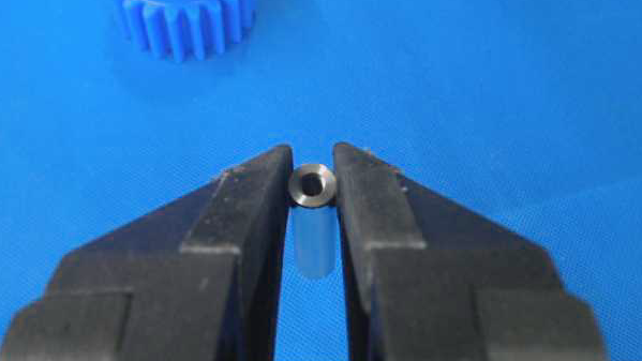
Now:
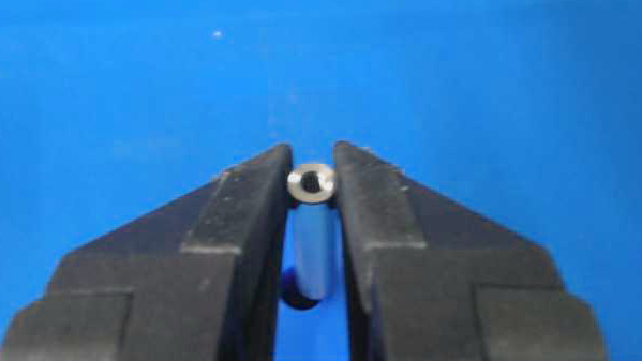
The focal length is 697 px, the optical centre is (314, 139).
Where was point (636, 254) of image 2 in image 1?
out of view
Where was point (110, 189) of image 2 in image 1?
out of view
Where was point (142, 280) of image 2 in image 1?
on the gripper
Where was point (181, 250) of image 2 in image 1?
on the gripper
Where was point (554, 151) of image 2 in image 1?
out of view
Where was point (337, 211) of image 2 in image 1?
moved
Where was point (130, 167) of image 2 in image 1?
out of view
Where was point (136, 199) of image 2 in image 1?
out of view
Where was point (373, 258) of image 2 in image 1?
on the gripper
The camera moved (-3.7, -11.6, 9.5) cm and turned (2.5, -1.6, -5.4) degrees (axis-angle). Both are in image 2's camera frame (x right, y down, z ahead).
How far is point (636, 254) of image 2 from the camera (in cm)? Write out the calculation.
Same point in image 1: out of view, so can't triangulate
Depth ≈ 25.5 cm
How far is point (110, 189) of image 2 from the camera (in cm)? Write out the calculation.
Same point in image 1: out of view, so can't triangulate
Depth ≈ 25.4 cm
